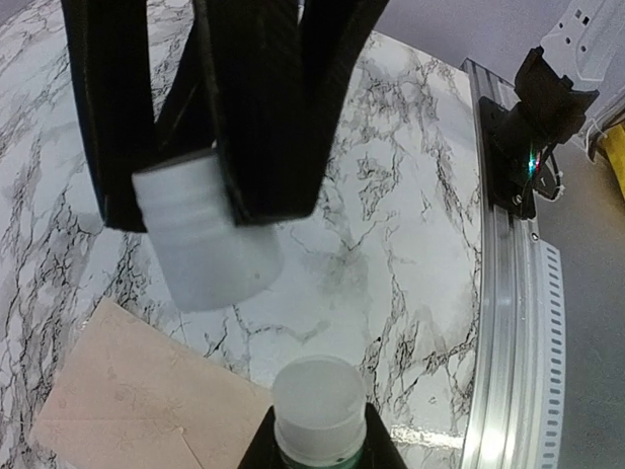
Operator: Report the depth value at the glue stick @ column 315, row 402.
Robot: 2.2 inches
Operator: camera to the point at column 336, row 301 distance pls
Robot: 9.5 inches
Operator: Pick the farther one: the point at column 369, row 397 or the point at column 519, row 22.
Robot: the point at column 519, row 22
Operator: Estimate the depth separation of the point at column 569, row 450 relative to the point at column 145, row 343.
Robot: 1.2 inches
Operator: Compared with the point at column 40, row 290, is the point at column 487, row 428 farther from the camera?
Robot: yes
